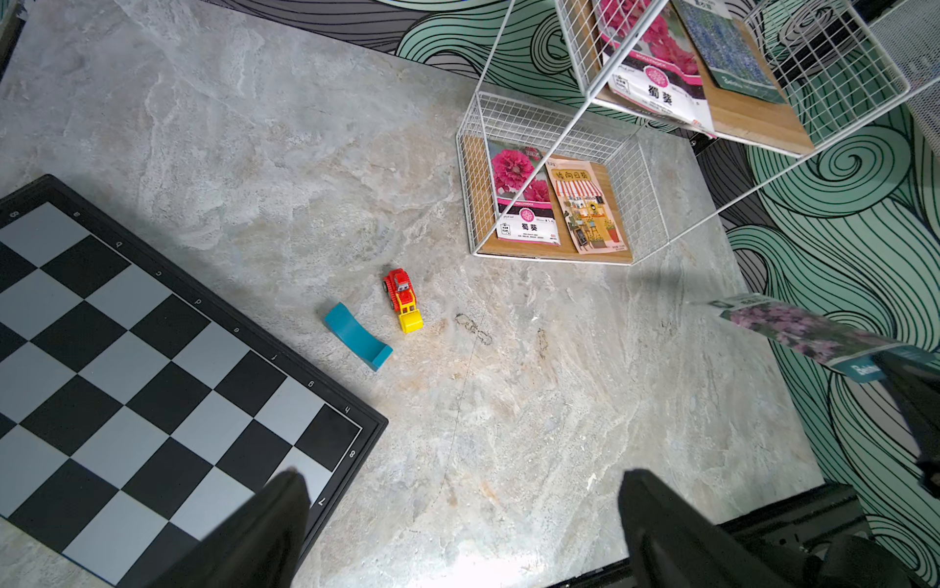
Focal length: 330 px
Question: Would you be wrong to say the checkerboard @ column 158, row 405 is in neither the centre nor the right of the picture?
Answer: no

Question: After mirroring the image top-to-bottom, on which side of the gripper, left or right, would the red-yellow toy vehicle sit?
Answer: left

